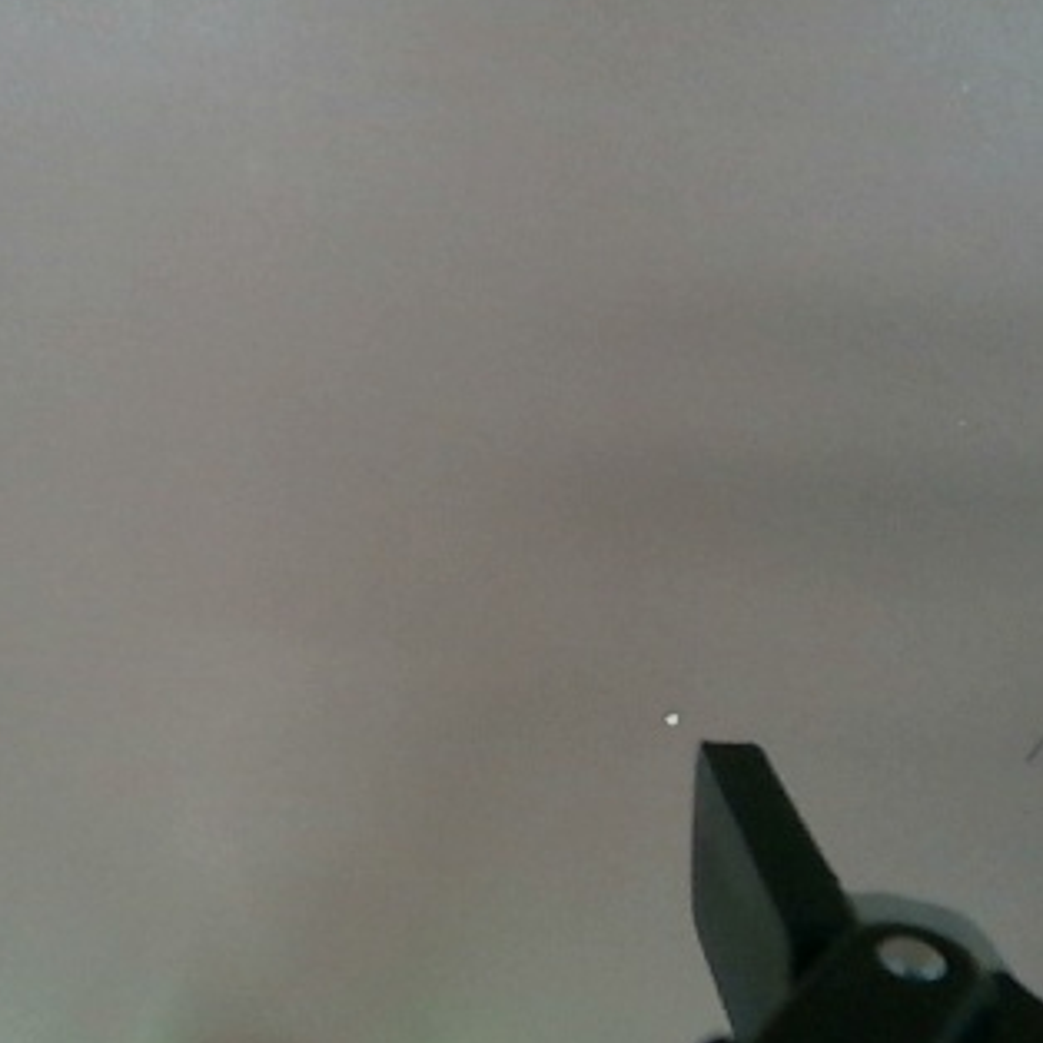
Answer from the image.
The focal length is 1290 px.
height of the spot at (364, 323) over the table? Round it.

0 inches.

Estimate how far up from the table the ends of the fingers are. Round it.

19 inches.

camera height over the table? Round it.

25 inches.

